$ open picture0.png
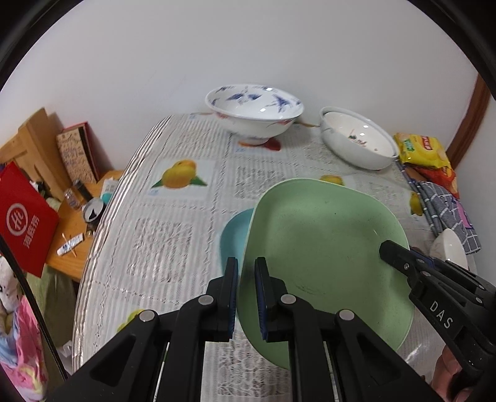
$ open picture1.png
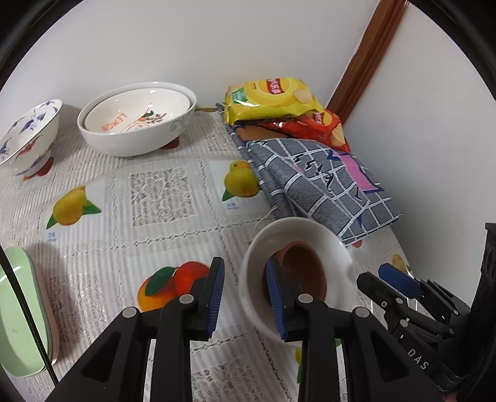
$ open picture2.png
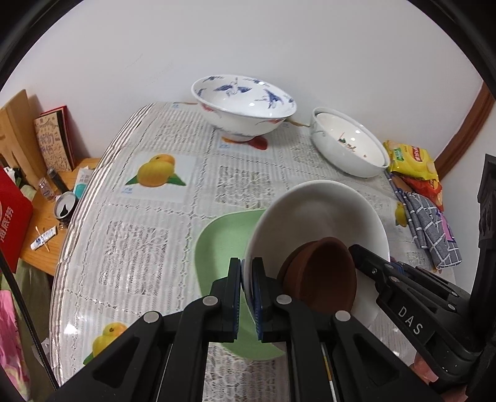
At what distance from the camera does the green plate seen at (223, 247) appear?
That's 19.1 centimetres.
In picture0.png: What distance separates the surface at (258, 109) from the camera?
37.1 centimetres, roughly.
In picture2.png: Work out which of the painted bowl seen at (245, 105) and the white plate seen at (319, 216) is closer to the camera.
The white plate, I think.
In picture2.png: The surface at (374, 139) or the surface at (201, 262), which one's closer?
The surface at (201, 262) is nearer the lens.
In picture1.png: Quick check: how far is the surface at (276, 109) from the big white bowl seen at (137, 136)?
Straight line: 23.6 centimetres.
